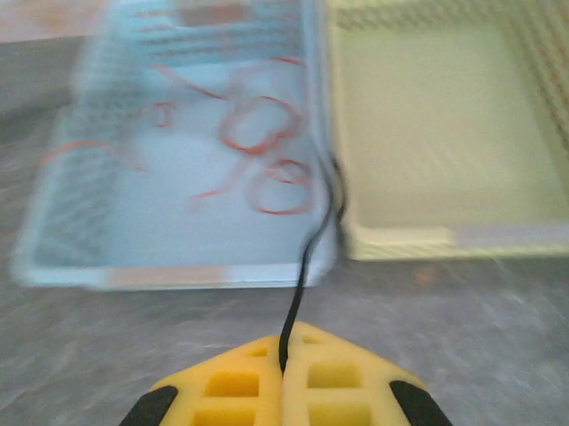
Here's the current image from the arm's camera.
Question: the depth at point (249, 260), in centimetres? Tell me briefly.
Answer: Measured from the camera, point (249, 260) is 30.3 cm away.

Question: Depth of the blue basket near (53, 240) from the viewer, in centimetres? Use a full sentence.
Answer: The z-distance from the camera to the blue basket near (53, 240) is 25.9 cm.

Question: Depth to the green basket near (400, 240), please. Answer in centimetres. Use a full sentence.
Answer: The distance between the lens and the green basket near (400, 240) is 21.7 cm.

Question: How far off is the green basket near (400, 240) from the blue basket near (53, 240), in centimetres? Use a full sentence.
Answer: The direct distance between the blue basket near (53, 240) and the green basket near (400, 240) works out to 24.7 cm.

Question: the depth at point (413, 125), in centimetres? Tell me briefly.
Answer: The camera sees point (413, 125) at a depth of 34.5 cm.

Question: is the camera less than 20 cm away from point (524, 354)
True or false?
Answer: False

